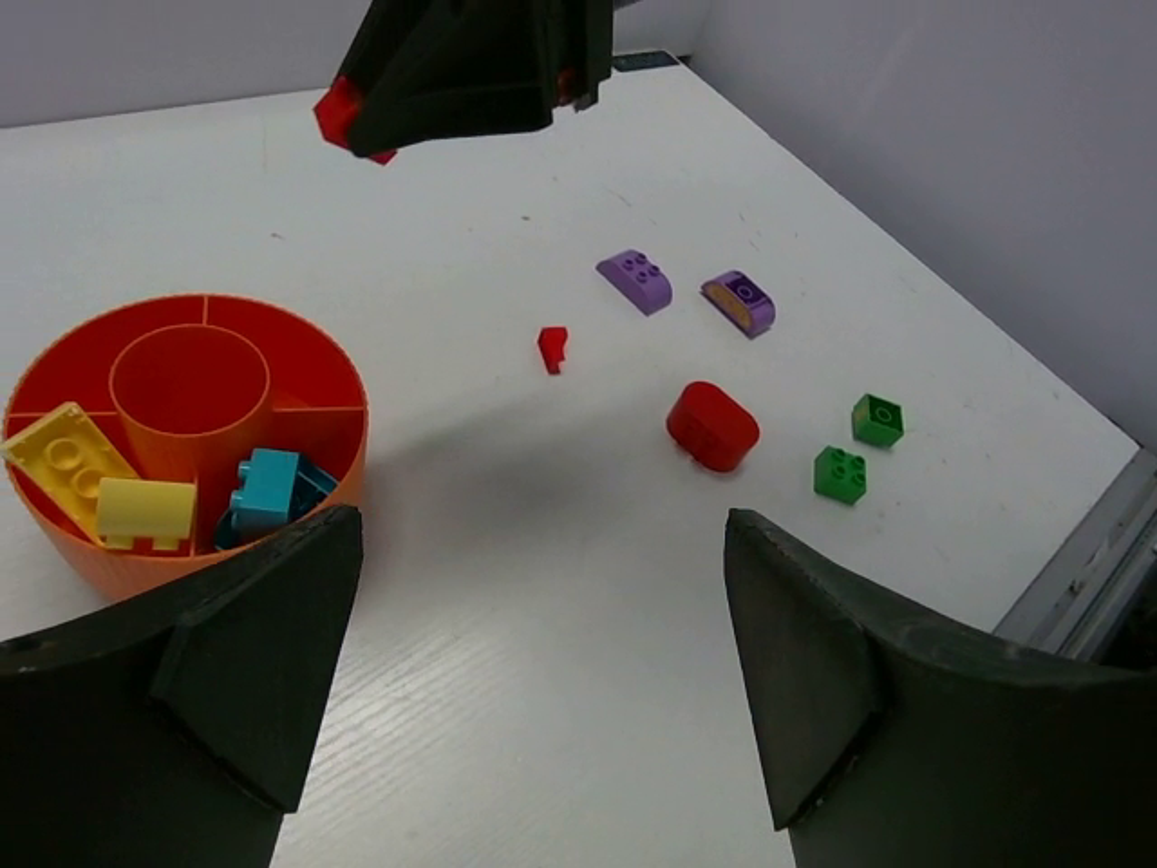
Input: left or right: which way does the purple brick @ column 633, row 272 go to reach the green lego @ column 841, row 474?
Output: right
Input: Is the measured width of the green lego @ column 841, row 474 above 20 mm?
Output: yes
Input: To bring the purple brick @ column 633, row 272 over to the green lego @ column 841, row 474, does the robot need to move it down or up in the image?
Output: down
